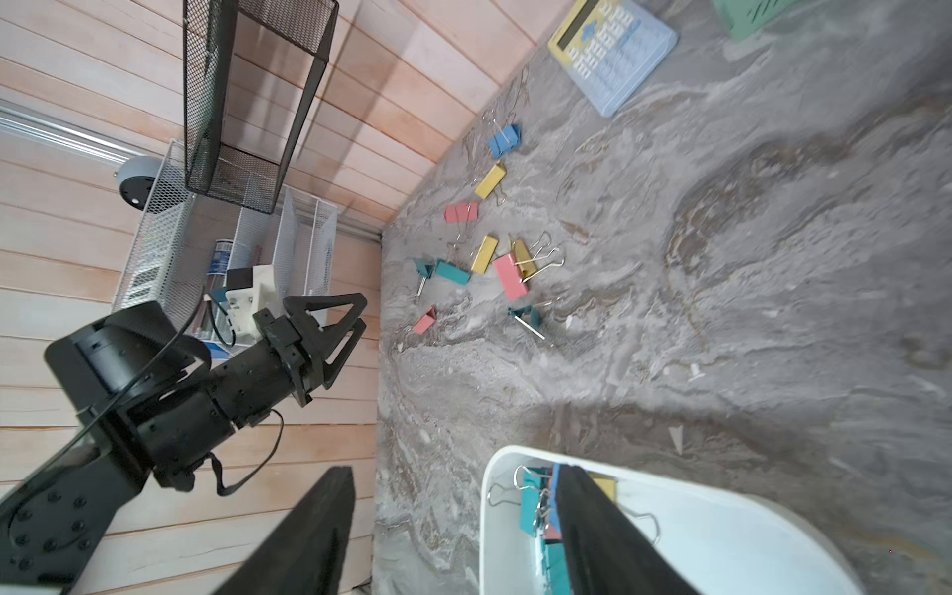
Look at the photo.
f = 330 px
- measured fingertip distance to the pink clip located at (510, 275): 33.0 cm
